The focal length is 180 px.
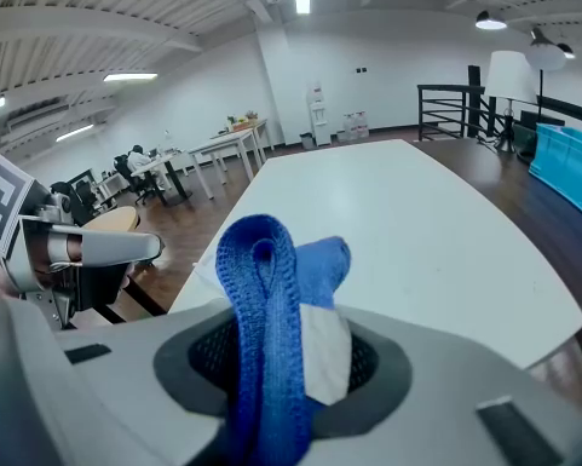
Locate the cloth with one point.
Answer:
(268, 309)

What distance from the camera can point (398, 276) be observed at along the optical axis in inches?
8.61

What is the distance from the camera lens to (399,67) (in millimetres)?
2225

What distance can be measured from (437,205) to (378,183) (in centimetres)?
14.4

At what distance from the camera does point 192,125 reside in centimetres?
337.7

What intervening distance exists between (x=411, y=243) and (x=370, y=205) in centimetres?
12.1

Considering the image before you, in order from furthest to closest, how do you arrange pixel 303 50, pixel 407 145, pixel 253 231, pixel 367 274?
pixel 303 50 → pixel 407 145 → pixel 367 274 → pixel 253 231

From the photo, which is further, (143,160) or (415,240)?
(143,160)

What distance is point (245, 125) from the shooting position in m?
2.902

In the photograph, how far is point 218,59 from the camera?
2.500m

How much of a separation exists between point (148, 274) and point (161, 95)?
4157 mm

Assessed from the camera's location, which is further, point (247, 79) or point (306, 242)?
point (247, 79)

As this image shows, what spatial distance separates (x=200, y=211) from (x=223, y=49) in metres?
3.305

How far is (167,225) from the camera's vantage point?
7.146 feet

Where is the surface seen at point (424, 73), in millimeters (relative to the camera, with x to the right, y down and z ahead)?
(2556, -2844, 2168)

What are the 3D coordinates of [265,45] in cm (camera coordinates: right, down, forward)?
(-44.3, -338.9, 226.6)

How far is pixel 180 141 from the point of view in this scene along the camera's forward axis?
3616mm

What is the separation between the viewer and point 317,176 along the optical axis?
49.4 cm
